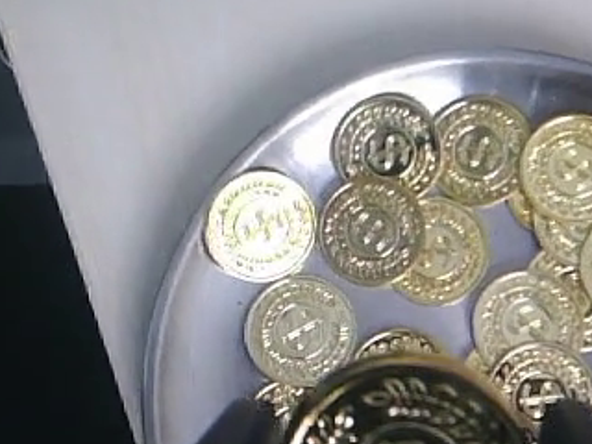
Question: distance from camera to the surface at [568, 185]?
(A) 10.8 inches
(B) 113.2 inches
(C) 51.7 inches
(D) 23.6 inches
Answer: A

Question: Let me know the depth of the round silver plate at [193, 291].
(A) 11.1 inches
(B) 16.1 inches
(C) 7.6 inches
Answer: A

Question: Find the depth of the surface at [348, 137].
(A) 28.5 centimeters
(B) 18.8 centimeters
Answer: A

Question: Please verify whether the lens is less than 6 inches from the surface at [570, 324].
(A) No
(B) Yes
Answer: A

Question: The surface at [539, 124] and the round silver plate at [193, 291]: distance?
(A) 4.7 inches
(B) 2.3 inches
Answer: A

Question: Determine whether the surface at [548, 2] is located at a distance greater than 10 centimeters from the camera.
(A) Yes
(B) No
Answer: A

